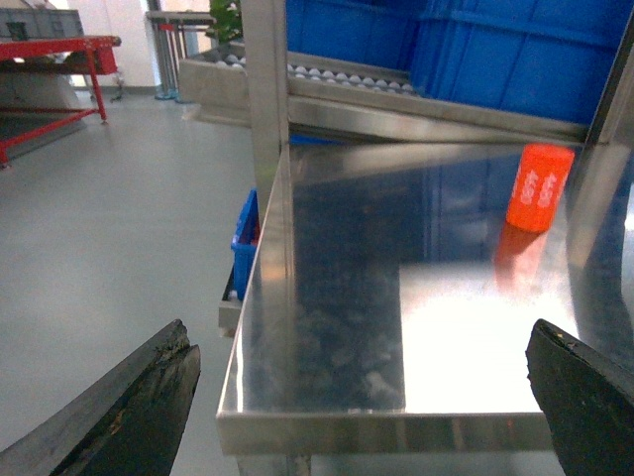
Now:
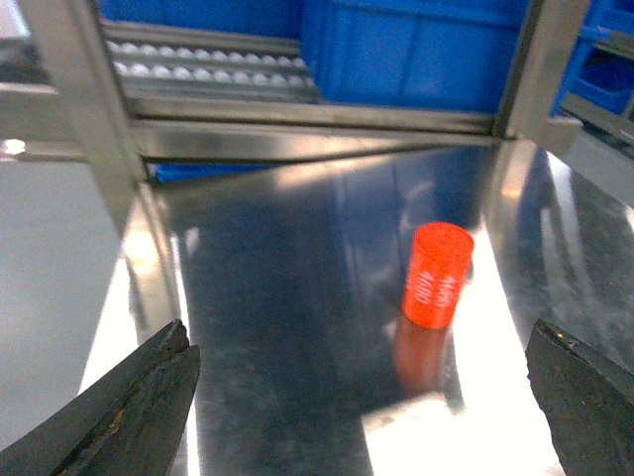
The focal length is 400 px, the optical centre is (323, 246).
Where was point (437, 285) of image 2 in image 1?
[540, 183]
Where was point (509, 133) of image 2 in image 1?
[603, 138]
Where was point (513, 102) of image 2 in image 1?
[608, 108]
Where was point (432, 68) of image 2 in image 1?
[532, 80]
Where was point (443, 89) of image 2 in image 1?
[540, 99]
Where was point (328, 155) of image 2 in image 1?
[436, 139]
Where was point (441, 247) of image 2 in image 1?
[546, 153]
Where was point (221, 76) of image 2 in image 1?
[346, 86]
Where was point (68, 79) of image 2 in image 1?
[257, 54]
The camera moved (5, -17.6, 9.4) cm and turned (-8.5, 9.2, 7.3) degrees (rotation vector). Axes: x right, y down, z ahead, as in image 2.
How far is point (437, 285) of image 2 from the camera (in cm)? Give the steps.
In image 1: (540, 183)
Lens distortion: small
With the camera's turn undone = (540, 183) rotated by (8.5, -9.2, -7.3) degrees = (457, 104)
Parallax in y = 104 - 285 = -181 px
Pixels from centre = 104 - 246 = -142 px
Depth = (focal length * move down - pixels from centre * move ahead) / parallax = (400 * (-17.6) - (-142) * 9.4) / (-181) = (-7040 - (-1334.8)) / (-181) = -5705.2 / (-181) = 31.5 cm
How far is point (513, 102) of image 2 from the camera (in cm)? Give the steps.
In image 1: (608, 108)
Lens distortion: small
With the camera's turn undone = (608, 108) rotated by (8.5, -9.2, -7.3) degrees = (514, 23)
Parallax in y = 23 - 102 = -79 px
Pixels from centre = 23 - 246 = -223 px
Depth = (focal length * move down - pixels from centre * move ahead) / parallax = (400 * (-17.6) - (-223) * 9.4) / (-79) = (-7040 - (-2096.2)) / (-79) = -4943.8 / (-79) = 62.6 cm
